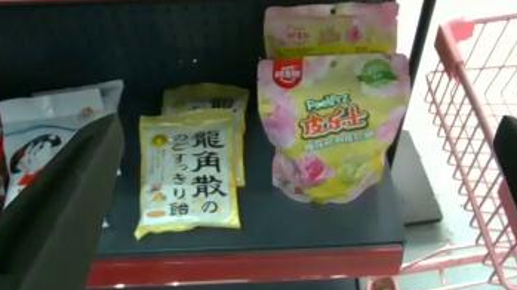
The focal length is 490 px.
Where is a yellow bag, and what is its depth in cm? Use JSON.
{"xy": [187, 178], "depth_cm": 63.6}
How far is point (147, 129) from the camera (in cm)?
66.9
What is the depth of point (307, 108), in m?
0.54
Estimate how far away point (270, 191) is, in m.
0.65
